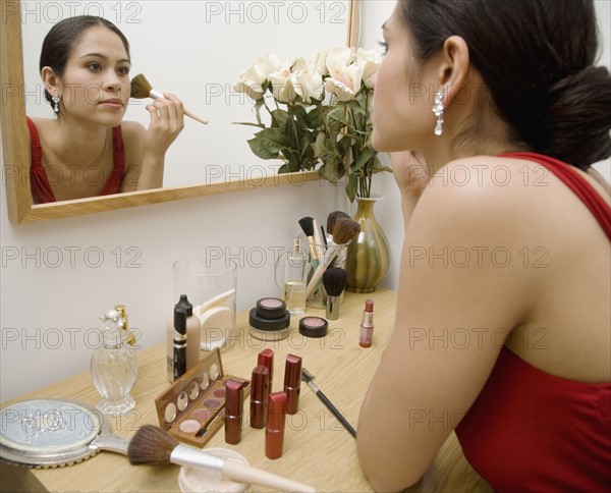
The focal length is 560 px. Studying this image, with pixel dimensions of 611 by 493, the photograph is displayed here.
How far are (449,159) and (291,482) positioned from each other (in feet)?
1.37

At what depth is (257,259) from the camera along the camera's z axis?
3.79 feet

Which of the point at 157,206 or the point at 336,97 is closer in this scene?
the point at 157,206

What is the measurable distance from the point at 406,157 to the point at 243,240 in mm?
369

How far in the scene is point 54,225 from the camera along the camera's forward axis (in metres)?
0.79

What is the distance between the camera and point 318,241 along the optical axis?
1141 mm

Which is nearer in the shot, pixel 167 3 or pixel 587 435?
pixel 587 435

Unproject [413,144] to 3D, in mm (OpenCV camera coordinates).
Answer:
(142, -134, 730)

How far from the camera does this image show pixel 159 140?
91 centimetres

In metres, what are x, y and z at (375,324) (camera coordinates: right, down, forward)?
(0.14, 0.15, 1.10)

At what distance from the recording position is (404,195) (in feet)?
3.15

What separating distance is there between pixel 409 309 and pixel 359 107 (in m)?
0.62

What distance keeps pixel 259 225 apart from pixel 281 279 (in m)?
0.13

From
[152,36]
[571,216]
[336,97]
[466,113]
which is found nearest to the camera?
[571,216]

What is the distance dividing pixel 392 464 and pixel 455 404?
0.11 m

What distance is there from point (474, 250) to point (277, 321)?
0.52 metres

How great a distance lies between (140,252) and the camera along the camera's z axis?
0.92 m

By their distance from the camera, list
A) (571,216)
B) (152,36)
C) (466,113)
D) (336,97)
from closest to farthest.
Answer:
(571,216), (466,113), (152,36), (336,97)

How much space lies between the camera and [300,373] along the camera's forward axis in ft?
2.68

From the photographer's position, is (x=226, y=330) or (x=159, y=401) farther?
(x=226, y=330)

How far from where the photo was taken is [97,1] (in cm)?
79

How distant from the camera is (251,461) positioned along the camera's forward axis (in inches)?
26.9

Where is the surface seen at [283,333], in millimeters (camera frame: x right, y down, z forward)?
(-40, 158, 1012)
